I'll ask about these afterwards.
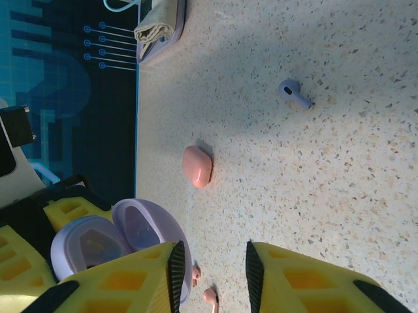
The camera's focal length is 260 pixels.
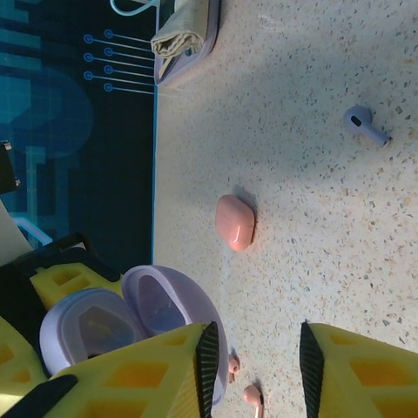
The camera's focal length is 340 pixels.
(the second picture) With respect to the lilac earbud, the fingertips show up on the left side of the frame.
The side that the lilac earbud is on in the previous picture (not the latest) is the right.
